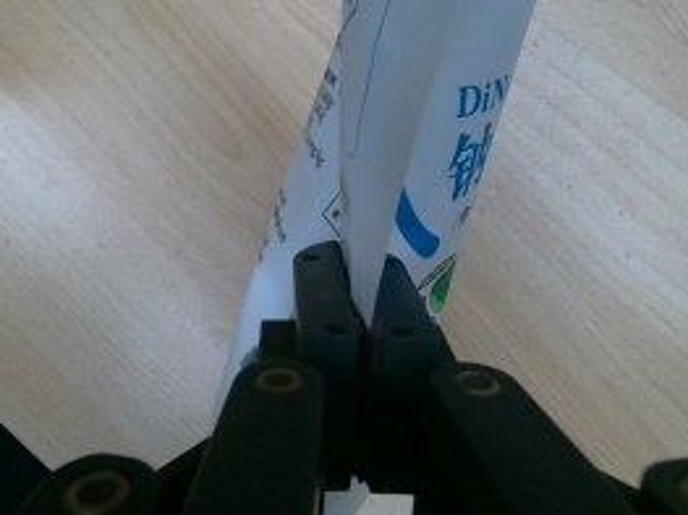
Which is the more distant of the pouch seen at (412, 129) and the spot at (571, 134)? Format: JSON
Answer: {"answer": "spot at (571, 134)"}
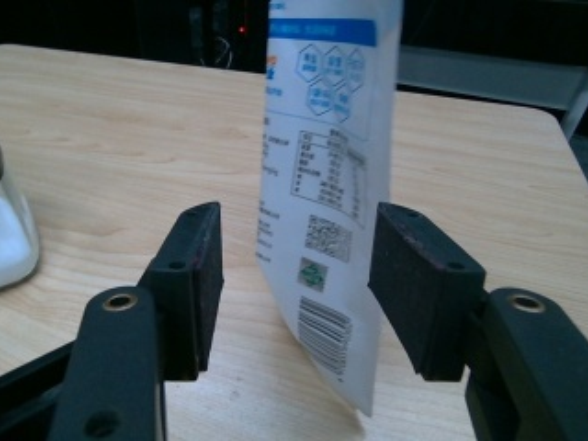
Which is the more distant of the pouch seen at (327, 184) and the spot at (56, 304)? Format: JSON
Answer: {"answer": "spot at (56, 304)"}
